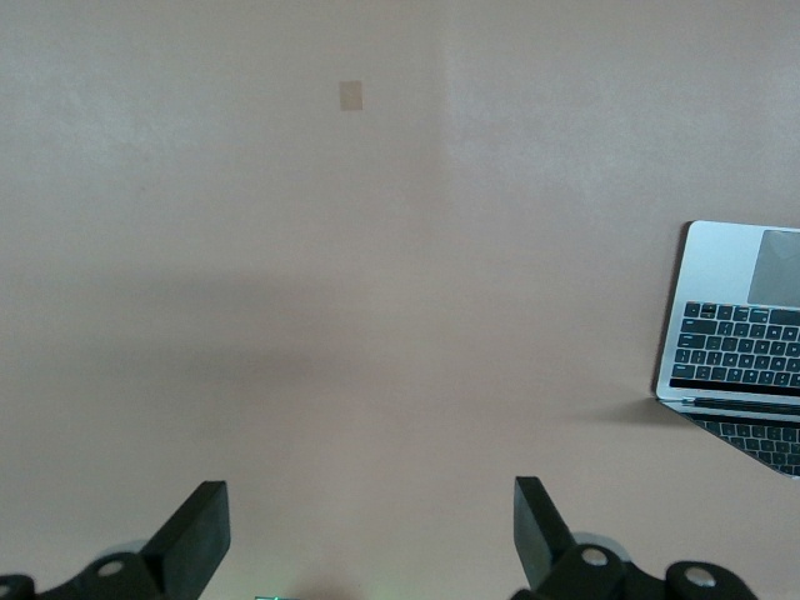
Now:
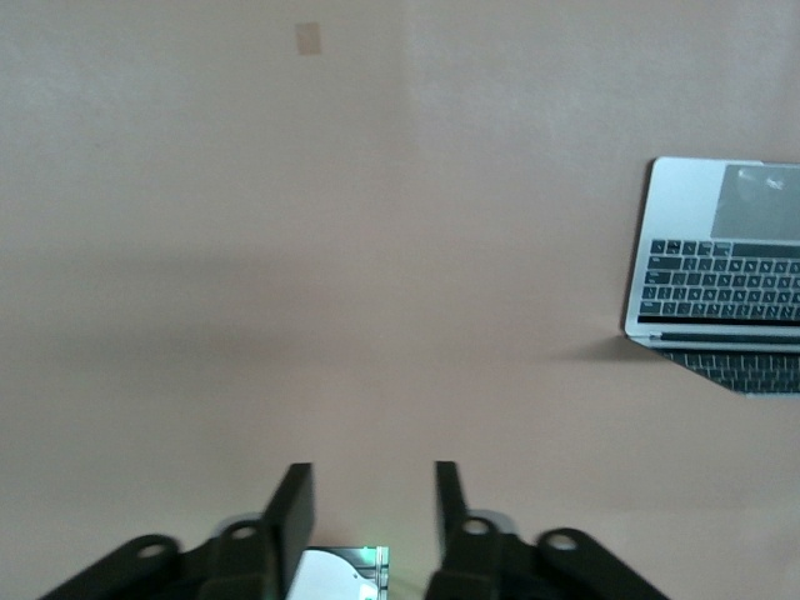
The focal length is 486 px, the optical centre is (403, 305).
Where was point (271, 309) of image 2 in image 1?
[297, 353]
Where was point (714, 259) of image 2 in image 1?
[751, 324]
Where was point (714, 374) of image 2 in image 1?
[750, 445]
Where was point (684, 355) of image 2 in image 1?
[718, 423]
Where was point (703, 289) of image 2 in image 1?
[739, 354]
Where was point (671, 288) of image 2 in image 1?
[706, 352]
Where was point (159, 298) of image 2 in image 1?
[188, 337]
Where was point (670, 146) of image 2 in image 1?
[706, 210]
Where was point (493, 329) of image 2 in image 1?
[519, 385]
